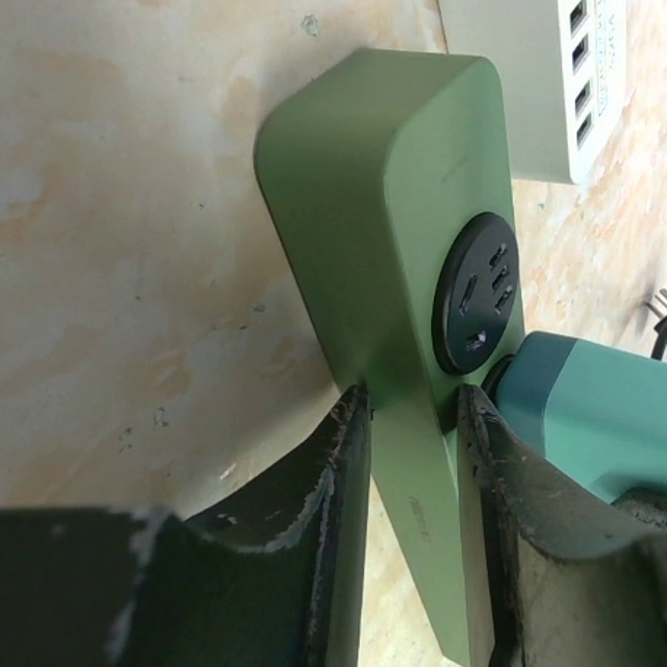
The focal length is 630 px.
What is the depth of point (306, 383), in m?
0.14
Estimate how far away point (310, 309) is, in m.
0.14
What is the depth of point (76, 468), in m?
0.10
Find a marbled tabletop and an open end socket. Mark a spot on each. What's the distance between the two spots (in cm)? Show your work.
Marbled tabletop: pixel (3, 187), depth ≈ 8.1 cm
Open end socket: pixel (481, 291), depth ≈ 13.6 cm
Gap across the image ≈ 6.9 cm
Depth gap = 13.6 - 8.1 = 5.5 cm
Distance = √(gap across the image² + depth gap²) = √(6.9² + 5.5²) = 8.8 cm
